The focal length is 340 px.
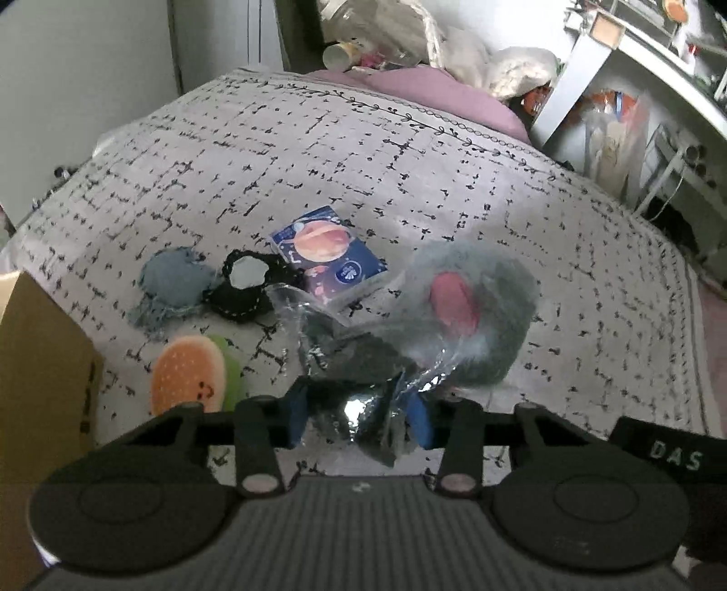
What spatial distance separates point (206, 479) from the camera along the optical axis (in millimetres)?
57

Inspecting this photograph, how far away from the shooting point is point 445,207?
11.05 inches

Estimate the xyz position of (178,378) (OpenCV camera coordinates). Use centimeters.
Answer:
(-9.3, 3.8, 15.3)

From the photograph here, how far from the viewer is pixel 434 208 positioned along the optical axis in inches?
10.90

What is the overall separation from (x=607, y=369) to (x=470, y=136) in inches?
11.53

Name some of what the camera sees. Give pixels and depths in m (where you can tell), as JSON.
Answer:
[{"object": "patterned bedspread", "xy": [317, 159], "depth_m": 0.297}, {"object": "black crocheted pouch", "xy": [242, 291], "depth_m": 0.205}, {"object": "blue planet packet", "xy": [327, 256], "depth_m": 0.214}, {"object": "cardboard box", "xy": [41, 387]}, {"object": "burger-shaped plush", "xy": [188, 379], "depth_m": 0.153}]

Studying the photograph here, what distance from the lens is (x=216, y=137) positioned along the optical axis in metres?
0.31

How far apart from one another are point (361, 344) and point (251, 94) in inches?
15.59

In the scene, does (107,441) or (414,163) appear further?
(414,163)

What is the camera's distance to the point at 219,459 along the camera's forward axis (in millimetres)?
155

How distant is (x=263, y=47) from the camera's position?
0.86 metres

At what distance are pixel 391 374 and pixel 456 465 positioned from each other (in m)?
0.07

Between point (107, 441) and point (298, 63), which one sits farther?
point (298, 63)

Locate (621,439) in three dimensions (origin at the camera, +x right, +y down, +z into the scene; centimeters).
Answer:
(9.0, 4.7, 8.4)

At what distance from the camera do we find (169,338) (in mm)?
195

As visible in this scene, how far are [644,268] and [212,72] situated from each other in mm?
1446

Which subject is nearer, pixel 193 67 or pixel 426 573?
pixel 426 573

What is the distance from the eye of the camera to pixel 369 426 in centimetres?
13.1
